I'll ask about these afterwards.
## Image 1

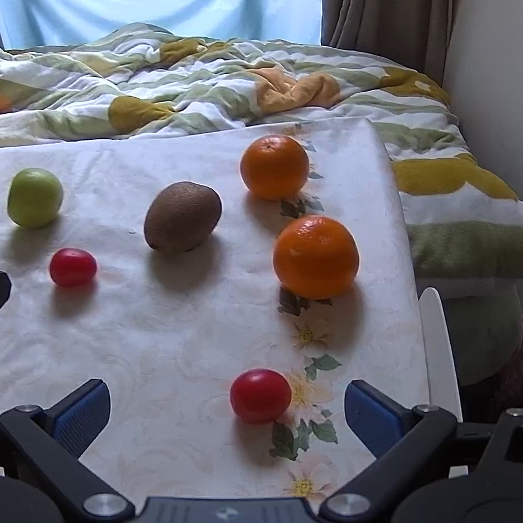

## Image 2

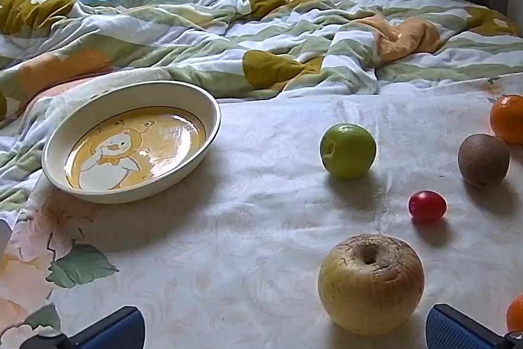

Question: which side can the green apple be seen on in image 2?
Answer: right

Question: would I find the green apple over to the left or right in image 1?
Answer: left

